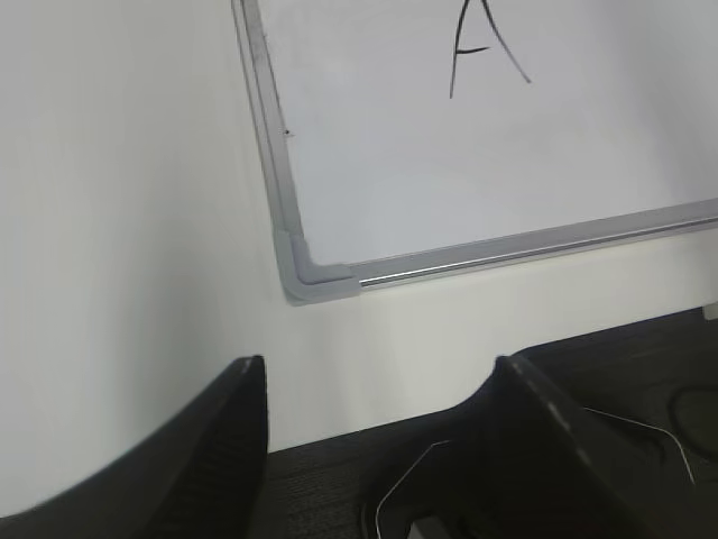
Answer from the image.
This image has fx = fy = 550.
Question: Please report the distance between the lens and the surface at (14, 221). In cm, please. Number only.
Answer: 35.0

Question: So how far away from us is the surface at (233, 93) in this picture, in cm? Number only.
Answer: 38.2

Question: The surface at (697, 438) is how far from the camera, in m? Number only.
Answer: 1.114

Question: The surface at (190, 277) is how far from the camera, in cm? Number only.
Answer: 34.7

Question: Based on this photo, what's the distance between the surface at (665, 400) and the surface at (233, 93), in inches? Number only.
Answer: 43.8

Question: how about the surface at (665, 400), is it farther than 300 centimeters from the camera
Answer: No

